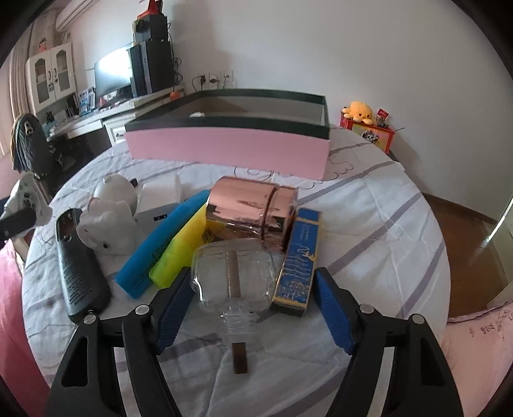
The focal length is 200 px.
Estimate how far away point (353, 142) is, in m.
0.277
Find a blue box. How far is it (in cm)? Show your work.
Pixel: (298, 263)
Edge pixels: (284, 257), (314, 265)
Span in pixels = √((314 − 284)² + (265 − 257)²) = 31 px
Actual span ≈ 1.7 cm
Depth = focal length × actual span ÷ span in pixels = 200 × 1.7 ÷ 31 = 11.0 cm
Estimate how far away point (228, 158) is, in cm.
21.5
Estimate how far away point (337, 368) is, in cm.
7.5
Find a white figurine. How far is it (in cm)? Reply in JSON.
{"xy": [109, 221], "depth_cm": 10.9}
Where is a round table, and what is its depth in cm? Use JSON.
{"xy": [369, 225], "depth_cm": 14.9}
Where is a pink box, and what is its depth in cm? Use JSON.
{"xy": [228, 148], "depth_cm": 20.6}
